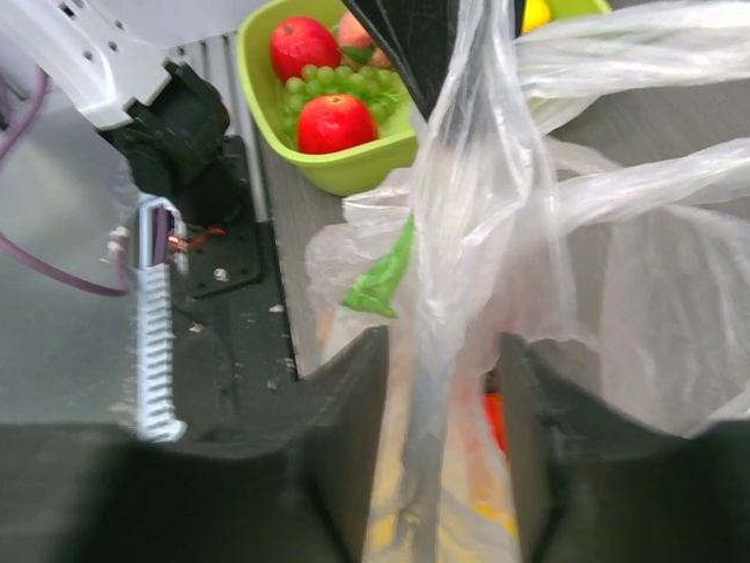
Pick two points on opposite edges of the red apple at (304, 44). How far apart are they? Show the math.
True size ≈ 7.0 cm
Endpoints: (270, 53), (333, 37)
Size in the image = √((333 - 270)² + (53 - 37)²) = 65 px
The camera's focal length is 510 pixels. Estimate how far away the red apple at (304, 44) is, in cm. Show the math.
Depth = focal length × true size / size in the image = 510 × 7.0 / 65 = 54.9 cm
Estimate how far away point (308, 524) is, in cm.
6.7
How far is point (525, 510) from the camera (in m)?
0.095
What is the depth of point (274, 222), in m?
0.500
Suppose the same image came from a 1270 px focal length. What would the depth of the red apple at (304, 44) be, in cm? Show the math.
Depth = focal length × true size / size in the image = 1270 × 7.0 / 65 = 136.8 cm
